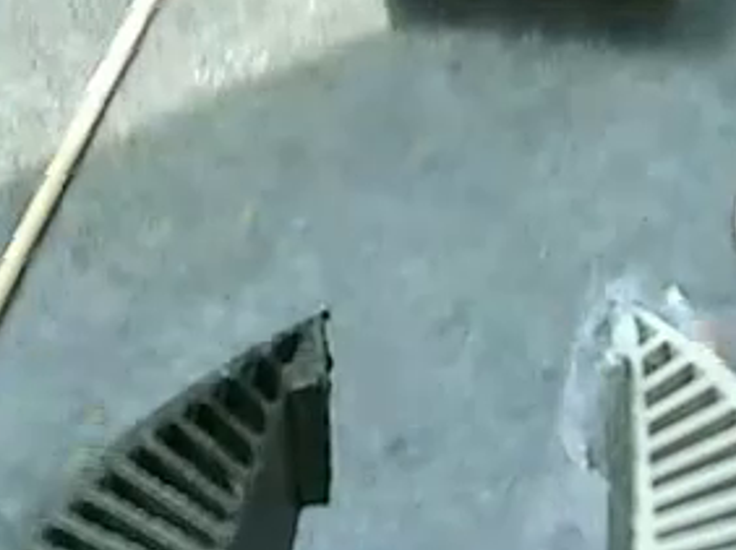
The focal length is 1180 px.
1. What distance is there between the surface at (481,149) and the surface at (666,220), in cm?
5.5 cm
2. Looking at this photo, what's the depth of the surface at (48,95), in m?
0.350 m
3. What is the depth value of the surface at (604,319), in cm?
31.6 cm
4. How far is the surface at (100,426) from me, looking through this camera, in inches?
13.0 in
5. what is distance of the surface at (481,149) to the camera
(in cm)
33.0 cm
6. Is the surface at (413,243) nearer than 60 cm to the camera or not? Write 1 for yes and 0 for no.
1
